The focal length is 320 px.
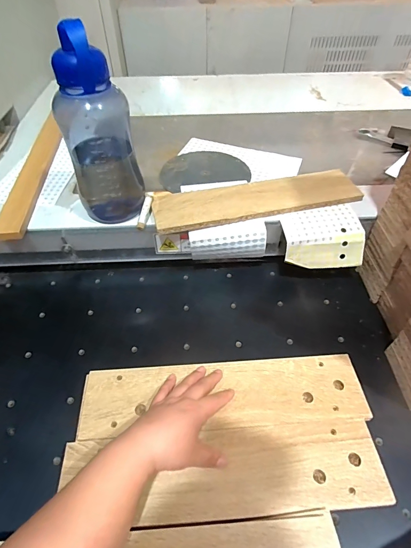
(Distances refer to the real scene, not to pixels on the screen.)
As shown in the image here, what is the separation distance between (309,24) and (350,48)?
11.52 inches

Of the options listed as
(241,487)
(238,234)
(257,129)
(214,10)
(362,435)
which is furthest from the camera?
(214,10)

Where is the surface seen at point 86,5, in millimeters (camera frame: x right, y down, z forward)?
(-499, -1128, 1351)

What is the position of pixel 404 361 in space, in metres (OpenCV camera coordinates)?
(0.283, 0.125, 0.456)

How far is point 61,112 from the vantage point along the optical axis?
43.2 cm

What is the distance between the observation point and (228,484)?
1.208ft

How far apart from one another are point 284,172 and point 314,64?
67.43 inches

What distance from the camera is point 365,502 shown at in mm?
356

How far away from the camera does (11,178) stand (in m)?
0.62

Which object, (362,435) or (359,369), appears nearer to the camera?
(362,435)

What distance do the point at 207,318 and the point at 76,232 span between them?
0.27m

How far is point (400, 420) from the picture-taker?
1.447 ft

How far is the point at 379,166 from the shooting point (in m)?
0.66

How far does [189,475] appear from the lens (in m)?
0.37

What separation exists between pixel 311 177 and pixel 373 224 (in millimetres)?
143

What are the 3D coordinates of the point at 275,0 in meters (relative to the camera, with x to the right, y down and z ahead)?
(0.369, -1.448, 1.703)

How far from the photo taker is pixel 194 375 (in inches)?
17.47

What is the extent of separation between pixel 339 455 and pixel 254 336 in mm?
197

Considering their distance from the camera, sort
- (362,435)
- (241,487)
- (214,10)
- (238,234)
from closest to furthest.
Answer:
(241,487)
(362,435)
(238,234)
(214,10)

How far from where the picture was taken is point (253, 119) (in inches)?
31.46

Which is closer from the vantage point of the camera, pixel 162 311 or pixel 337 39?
pixel 162 311

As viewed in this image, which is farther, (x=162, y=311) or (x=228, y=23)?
(x=228, y=23)

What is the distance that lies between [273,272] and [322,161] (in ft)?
0.92
